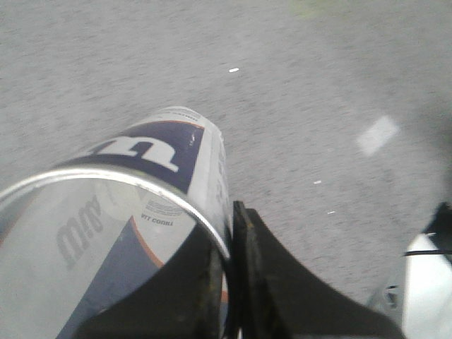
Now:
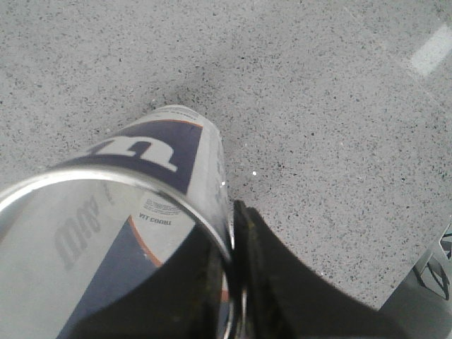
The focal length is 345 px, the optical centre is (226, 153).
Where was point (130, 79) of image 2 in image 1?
[145, 99]
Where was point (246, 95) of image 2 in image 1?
[240, 129]
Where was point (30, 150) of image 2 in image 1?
[45, 145]
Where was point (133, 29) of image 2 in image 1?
[153, 59]
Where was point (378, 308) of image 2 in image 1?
hidden
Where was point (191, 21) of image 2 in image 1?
[201, 62]
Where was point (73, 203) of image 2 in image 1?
moved
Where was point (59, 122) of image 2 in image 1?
[77, 124]
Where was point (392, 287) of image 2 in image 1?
hidden
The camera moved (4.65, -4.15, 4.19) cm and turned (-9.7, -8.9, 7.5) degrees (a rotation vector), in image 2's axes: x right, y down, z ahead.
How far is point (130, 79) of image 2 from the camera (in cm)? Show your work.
Match in image 1: (145, 99)
Lens distortion: small
With the camera's turn undone = (145, 99) rotated by (9.7, 8.9, -7.5) degrees = (188, 47)
Shift in x = 188 - 130 = 58 px
Pixels from centre = 188 - 226 = -38 px
Depth = (focal length * move right - pixels from centre * move ahead) / shift = (345 * 4.65 - (-38) * 4.19) / 58 = (1604.25 - (-159.22)) / 58 = 1763.47 / 58 = 30.4 cm
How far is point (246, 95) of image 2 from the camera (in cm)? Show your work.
Match in image 1: (240, 129)
Lens distortion: small
With the camera's turn undone = (240, 129) rotated by (9.7, 8.9, -7.5) degrees = (288, 63)
Shift in x = 288 - 246 = 42 px
Pixels from centre = 288 - 226 = 62 px
Depth = (focal length * move right - pixels from centre * move ahead) / shift = (345 * 4.65 - 62 * 4.19) / 42 = (1604.25 - 259.78) / 42 = 1344.47 / 42 = 32.0 cm
